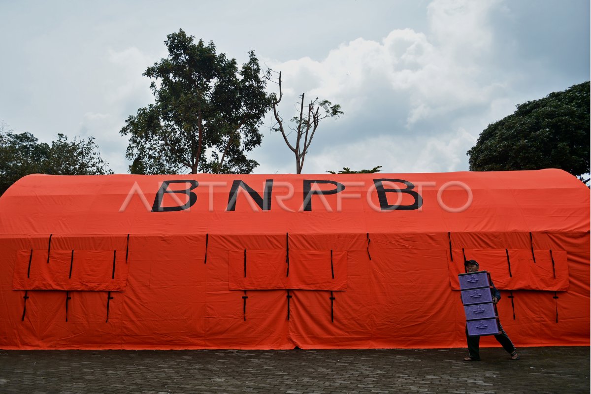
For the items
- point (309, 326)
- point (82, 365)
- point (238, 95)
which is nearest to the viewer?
point (82, 365)

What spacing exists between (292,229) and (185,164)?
62.4 ft

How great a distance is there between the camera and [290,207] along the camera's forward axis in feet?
38.2

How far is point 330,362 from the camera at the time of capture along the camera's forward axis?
28.7 feet

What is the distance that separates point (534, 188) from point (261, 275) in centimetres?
765

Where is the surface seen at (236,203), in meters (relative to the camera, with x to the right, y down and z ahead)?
(-1.56, 0.18, 11.75)

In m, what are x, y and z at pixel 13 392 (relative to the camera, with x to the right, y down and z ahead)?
(-4.28, 2.97, 6.73)

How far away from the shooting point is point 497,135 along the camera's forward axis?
101 ft

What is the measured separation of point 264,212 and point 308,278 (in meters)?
2.11

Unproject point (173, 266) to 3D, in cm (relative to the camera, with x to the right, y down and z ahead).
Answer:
(-295, 167, 1070)

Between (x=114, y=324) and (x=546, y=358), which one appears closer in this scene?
(x=546, y=358)

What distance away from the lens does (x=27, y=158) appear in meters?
27.0

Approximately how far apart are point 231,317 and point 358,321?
2979 mm

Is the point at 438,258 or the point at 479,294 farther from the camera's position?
the point at 438,258

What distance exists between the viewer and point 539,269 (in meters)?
10.5

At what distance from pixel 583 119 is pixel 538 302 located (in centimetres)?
2212

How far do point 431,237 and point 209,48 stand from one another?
22.1 m

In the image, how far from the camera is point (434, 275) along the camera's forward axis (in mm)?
10555

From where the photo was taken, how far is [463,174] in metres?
12.7

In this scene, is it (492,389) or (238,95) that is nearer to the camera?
(492,389)

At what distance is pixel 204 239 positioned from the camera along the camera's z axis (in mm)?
10820

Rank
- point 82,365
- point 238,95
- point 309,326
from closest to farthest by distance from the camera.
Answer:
point 82,365, point 309,326, point 238,95

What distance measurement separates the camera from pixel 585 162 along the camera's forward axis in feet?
89.2
